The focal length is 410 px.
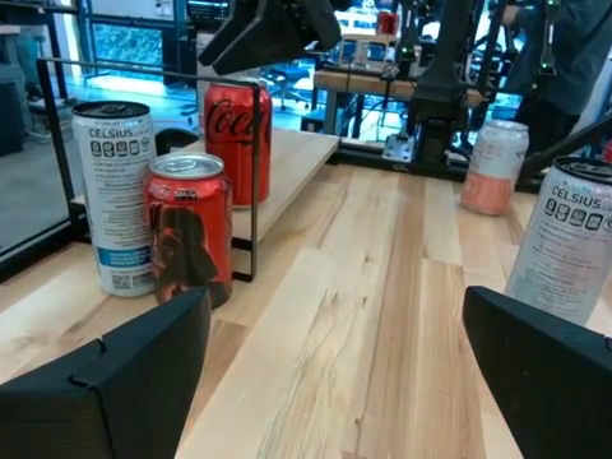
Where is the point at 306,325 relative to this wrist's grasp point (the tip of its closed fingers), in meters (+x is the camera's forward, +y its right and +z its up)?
(0.250, -0.008, -0.063)

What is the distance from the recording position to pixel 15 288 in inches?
14.34

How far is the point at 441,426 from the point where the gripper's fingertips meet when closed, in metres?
0.221

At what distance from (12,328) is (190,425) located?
0.579ft

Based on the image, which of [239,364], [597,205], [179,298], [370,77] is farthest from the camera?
[370,77]

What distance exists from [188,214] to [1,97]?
3435mm

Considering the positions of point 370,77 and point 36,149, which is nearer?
point 370,77

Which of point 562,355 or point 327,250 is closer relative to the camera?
point 562,355

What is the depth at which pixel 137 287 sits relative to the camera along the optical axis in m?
0.354

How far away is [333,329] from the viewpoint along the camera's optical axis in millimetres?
359

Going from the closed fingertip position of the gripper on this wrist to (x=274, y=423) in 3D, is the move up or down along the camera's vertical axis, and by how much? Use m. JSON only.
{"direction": "down", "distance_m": 0.108}

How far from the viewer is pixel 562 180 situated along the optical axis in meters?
0.267

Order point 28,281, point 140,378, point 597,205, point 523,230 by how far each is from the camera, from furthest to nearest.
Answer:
point 523,230 → point 28,281 → point 597,205 → point 140,378

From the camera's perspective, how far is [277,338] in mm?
343

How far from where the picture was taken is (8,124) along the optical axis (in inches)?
116.80

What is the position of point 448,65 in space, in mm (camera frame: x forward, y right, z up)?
(669, 229, 264)

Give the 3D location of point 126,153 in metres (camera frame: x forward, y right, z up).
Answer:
(0.294, -0.129, 0.054)

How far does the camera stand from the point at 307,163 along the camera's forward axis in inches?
23.85

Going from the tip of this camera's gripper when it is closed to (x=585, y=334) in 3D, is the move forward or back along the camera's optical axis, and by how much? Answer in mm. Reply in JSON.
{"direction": "back", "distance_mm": 33}

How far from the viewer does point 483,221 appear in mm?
597

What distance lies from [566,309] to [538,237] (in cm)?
5.5

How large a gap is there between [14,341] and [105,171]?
0.151 metres

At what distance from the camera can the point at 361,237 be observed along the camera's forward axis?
0.510 meters

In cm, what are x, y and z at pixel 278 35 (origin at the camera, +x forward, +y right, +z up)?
(32.5, -2.2, 15.3)

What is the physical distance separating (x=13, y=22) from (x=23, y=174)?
1555 mm

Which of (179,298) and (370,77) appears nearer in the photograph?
(179,298)

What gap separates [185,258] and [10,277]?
0.197m
